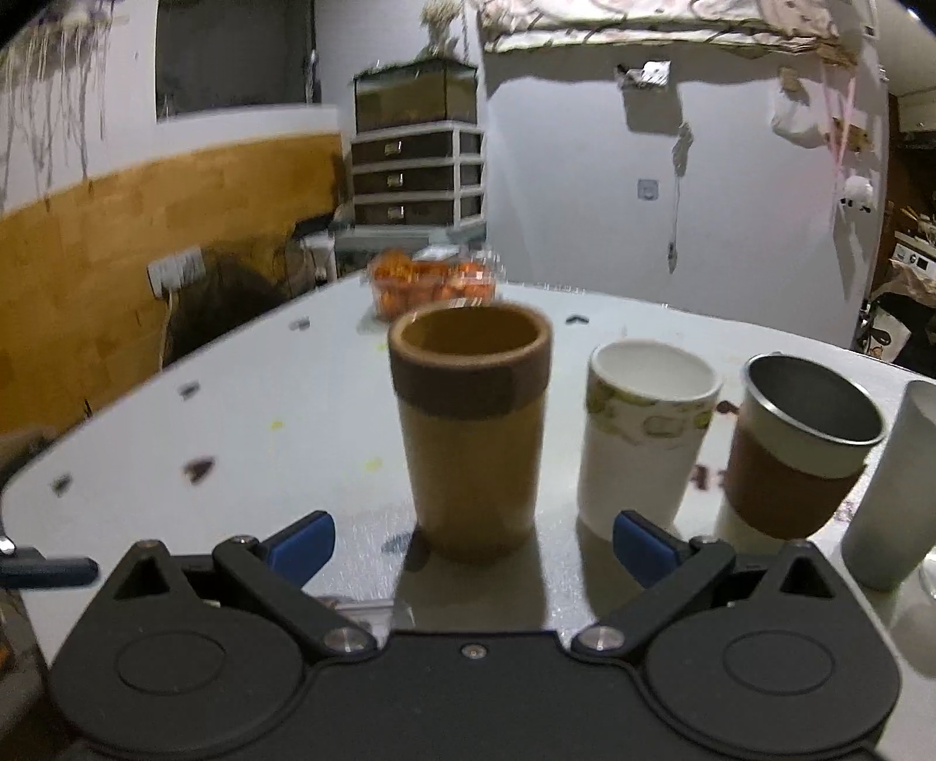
Someone behind the camera has a finger on the upright brown cup at (474, 434). Should I tell them to slide it right or left to reach the brown sleeve at (786, 490)?
right
Which side of the upright brown cup at (474, 434) would I tap, right or left as seen in the image, to move it closer to the brown sleeve at (786, 490)?
left
If the robot turns its camera a little to the left, does the white patterned paper cup at (643, 434) move toward the middle of the view?
no
